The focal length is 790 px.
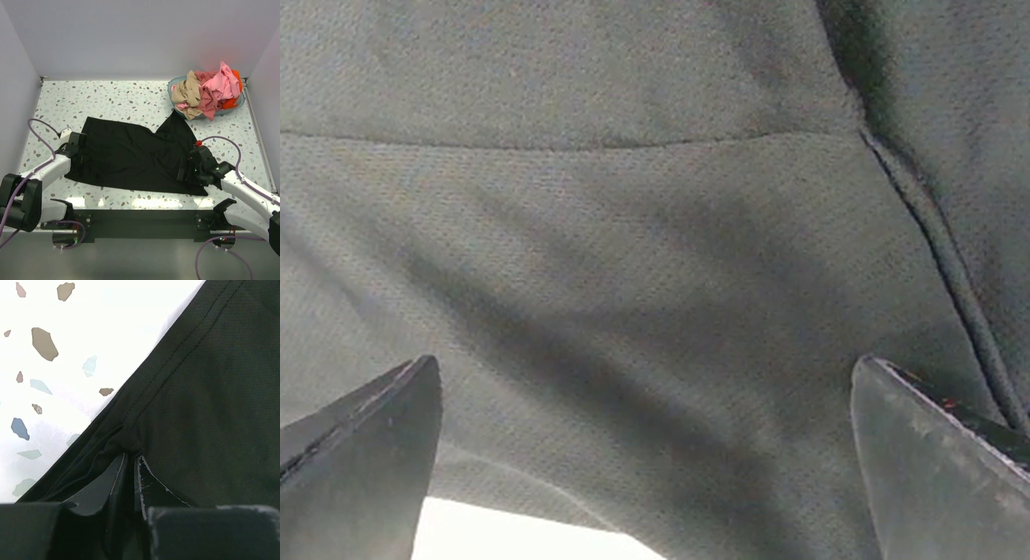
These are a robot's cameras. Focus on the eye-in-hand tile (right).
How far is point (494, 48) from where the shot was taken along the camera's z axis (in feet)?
0.469

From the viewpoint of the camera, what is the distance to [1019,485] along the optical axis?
0.086m

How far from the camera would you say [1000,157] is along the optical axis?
0.127 m

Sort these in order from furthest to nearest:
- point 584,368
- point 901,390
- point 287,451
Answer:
point 584,368 → point 901,390 → point 287,451

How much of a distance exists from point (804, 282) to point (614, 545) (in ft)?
0.297

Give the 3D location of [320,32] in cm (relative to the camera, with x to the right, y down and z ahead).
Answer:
(-6.6, -4.9, 15.3)

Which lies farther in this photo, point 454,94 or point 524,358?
point 524,358

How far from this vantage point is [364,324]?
18.5 centimetres

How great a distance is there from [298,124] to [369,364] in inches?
2.36

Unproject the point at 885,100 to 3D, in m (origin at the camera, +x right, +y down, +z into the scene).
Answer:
(0.038, -0.030, 0.129)

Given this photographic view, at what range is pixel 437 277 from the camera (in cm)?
17.1

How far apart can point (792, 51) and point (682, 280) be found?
0.050 m

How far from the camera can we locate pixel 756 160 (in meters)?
0.139

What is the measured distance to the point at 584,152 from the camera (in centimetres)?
14.8

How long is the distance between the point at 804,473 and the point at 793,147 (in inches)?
2.79

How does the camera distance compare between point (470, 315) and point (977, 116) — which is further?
point (470, 315)

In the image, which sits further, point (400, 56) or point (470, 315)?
point (470, 315)

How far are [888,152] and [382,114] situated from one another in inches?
3.87

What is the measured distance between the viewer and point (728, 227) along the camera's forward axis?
0.481 ft

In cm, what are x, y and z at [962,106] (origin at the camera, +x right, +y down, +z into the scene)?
(4.9, -2.8, 12.5)

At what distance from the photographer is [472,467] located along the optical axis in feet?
0.639

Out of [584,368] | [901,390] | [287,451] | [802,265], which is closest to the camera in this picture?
[287,451]

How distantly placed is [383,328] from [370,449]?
0.248ft
